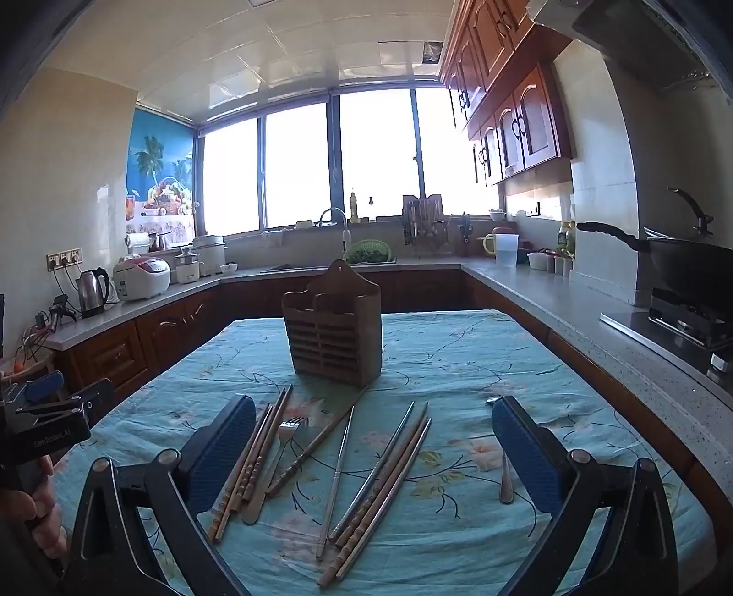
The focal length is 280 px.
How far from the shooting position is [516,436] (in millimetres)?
80

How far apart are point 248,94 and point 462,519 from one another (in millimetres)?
2737

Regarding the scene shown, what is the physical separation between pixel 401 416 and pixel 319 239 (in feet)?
6.013

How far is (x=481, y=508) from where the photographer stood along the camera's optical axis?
19.1 cm

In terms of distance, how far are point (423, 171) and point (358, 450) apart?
2.142m

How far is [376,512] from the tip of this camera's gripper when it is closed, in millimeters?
153

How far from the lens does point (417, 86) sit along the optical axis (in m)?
1.739

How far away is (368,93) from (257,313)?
195.3 centimetres

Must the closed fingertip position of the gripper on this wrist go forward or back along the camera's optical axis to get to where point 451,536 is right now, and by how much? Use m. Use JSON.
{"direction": "forward", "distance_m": 0.039}

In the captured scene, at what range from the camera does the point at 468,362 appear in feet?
1.538

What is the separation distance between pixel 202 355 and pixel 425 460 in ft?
1.745

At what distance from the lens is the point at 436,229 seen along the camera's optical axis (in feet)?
5.708

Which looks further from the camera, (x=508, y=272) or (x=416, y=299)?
(x=416, y=299)

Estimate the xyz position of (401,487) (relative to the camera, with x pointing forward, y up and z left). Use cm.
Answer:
(23.0, -16.4, -2.7)

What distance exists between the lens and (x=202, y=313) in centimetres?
139.6

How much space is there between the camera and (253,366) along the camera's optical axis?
504 mm

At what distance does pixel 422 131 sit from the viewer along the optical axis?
1.886 metres

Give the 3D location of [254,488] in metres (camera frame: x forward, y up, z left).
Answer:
(0.225, -0.174, 0.119)

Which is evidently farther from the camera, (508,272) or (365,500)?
(508,272)

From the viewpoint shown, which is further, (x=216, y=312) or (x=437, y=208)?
(x=437, y=208)

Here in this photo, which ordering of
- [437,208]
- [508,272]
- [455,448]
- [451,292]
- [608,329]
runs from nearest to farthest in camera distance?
[455,448], [608,329], [508,272], [451,292], [437,208]

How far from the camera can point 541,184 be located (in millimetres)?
1286

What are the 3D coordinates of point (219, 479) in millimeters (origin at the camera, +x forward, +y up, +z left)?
(68, -52, 48)

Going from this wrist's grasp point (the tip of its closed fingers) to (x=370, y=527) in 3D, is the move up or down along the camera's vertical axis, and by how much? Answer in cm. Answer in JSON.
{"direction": "down", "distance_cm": 13.9}

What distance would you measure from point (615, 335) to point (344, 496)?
50.8 centimetres

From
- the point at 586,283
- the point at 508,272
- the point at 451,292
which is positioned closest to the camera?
the point at 586,283

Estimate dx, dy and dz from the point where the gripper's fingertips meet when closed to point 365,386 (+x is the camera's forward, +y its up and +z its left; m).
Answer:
(0.291, -0.073, 0.011)
